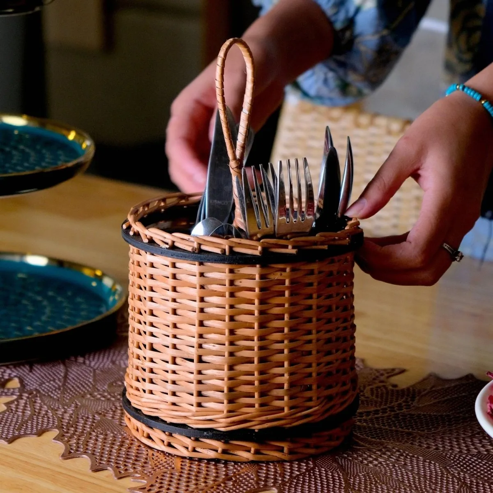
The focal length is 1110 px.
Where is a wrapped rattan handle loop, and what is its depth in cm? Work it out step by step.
Location: (244, 117)
Endpoints: (233, 37), (236, 225)
Size in the image = √((236 - 233)² + (225 - 37)²) = 188 px
Actual size ≈ 12.3 cm
Depth = focal length · actual size / size in the image = 1110 · 12.3 / 188 = 72.6 cm
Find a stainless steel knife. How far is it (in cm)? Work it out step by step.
Location: (328, 187)
Endpoints: (325, 230), (328, 126)
Size in the image = √((328 - 325)² + (230 - 126)²) = 104 px
Actual size ≈ 6.9 cm
Depth = focal length · actual size / size in the image = 1110 · 6.9 / 104 = 73.6 cm
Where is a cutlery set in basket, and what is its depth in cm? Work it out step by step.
Location: (243, 305)
Endpoints: (231, 458), (243, 41)
Size in the image = √((243 - 231)² + (458 - 41)²) = 417 px
Actual size ≈ 27.4 cm
Depth = focal length · actual size / size in the image = 1110 · 27.4 / 417 = 72.9 cm
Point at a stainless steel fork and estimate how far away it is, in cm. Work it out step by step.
Location: (291, 210)
Endpoints: (293, 231), (295, 160)
Size in the image = √((295 - 293)² + (231 - 160)²) = 71 px
Actual size ≈ 4.7 cm
Depth = focal length · actual size / size in the image = 1110 · 4.7 / 71 = 73.5 cm
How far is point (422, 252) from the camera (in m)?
0.791
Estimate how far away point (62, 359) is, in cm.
92.8
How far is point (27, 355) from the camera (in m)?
0.897
